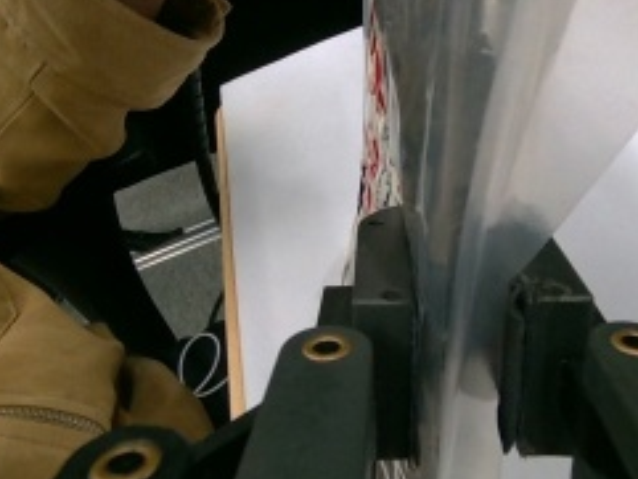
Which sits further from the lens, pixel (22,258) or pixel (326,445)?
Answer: pixel (22,258)
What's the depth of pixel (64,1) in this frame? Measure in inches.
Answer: 11.4 in
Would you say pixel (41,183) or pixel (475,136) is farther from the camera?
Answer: pixel (41,183)
